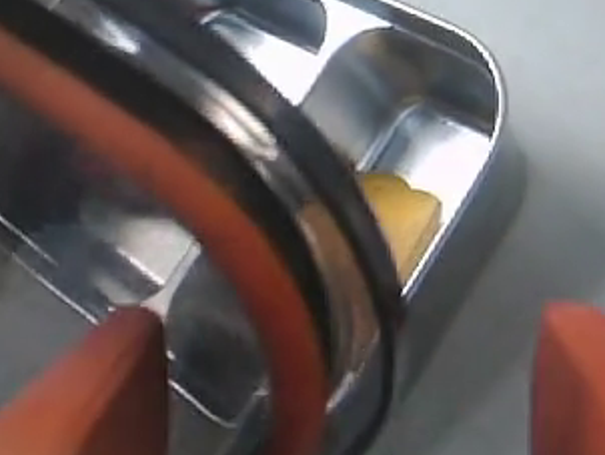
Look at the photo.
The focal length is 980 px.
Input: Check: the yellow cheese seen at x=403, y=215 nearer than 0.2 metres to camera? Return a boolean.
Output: false
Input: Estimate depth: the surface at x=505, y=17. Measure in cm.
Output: about 39.1 centimetres
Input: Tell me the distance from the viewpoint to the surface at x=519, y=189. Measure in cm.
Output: about 36.3 centimetres
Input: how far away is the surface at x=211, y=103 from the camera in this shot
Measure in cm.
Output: about 10.5 centimetres
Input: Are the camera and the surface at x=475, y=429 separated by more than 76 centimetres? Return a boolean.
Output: false
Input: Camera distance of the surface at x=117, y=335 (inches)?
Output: about 4.2 inches
